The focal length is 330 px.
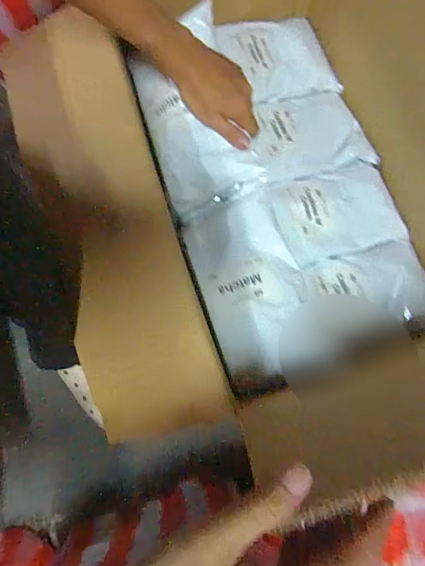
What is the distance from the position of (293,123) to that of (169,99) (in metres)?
0.194

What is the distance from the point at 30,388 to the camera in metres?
0.614

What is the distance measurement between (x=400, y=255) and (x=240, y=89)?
326 millimetres

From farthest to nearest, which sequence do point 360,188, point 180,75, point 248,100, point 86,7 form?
point 360,188 → point 248,100 → point 180,75 → point 86,7

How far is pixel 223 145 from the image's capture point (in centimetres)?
46.0

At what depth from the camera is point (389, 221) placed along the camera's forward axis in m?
0.504

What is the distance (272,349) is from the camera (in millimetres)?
418

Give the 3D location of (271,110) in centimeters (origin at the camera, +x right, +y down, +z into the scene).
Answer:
(9.2, -27.1, 52.0)

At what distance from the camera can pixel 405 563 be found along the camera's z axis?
0.329 metres

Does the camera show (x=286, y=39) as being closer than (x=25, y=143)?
No

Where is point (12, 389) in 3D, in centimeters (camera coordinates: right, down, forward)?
(-36.4, 19.4, 60.3)

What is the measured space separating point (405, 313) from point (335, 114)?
333 mm

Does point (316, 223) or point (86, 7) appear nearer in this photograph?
point (86, 7)

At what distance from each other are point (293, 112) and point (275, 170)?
10.3cm

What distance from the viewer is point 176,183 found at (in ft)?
1.601

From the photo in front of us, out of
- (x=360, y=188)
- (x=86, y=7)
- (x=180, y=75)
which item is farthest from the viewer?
(x=360, y=188)

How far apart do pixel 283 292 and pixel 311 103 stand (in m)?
0.333

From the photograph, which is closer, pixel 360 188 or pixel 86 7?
pixel 86 7

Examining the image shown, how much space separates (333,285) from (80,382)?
0.407m

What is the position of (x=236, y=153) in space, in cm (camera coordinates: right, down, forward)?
(3.3, -17.9, 45.6)

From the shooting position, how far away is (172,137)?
0.471 meters

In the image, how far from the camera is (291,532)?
7.09 inches

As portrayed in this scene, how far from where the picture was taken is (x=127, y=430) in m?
0.414
